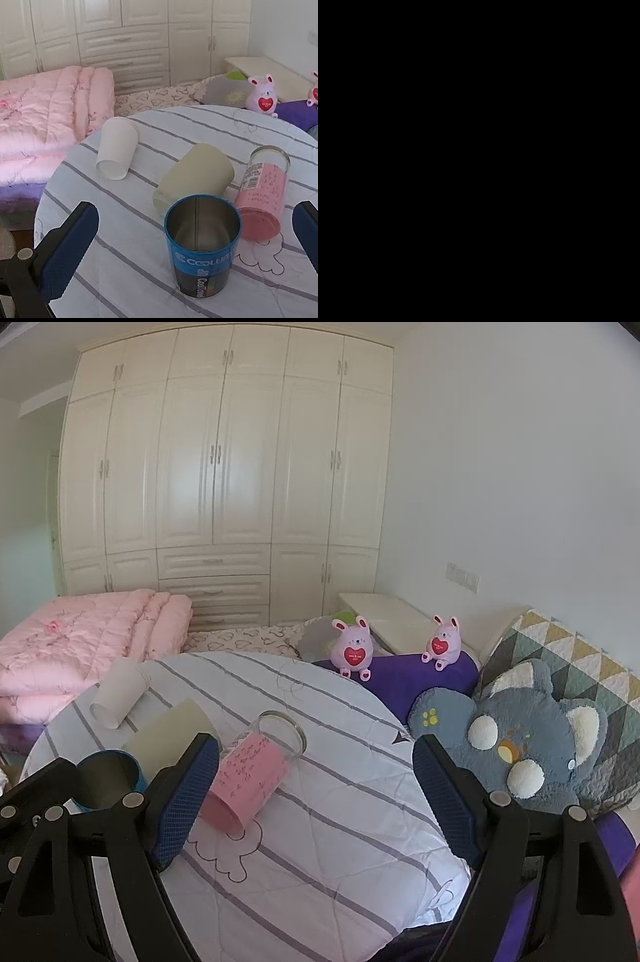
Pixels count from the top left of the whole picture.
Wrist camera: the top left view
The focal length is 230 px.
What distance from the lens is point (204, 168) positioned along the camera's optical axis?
0.306 m

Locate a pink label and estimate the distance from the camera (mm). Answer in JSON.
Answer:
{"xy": [264, 194], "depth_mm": 256}

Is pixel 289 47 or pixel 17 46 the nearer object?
pixel 289 47

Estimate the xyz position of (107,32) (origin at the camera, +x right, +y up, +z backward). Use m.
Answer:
(-0.474, 1.047, -1.747)

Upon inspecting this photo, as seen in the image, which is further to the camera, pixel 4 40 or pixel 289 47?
pixel 4 40

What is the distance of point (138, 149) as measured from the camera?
1.468 feet

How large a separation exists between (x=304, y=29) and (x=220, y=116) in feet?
4.262

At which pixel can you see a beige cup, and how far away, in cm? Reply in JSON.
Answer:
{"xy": [193, 180], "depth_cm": 29.6}

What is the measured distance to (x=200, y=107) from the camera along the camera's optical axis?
0.565 meters

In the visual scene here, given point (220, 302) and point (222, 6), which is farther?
point (222, 6)

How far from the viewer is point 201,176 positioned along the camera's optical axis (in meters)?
0.301

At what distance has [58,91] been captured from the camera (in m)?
1.150

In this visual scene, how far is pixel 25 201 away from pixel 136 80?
1484 mm

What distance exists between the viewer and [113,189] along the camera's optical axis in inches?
14.75

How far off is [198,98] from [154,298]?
1375 mm

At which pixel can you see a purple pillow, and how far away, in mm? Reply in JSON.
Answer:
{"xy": [309, 113], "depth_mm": 782}

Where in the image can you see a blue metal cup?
(202, 245)

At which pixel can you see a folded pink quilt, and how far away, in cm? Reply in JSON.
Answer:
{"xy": [20, 132], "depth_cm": 83.0}

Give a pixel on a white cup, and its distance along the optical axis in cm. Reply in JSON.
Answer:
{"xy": [117, 147], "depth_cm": 37.6}

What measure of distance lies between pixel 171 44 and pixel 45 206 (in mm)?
1904

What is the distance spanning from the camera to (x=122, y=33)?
1771mm

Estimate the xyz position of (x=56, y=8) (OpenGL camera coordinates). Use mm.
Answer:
(-919, 1206, -1536)

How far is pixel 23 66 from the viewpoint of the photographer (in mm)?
1771
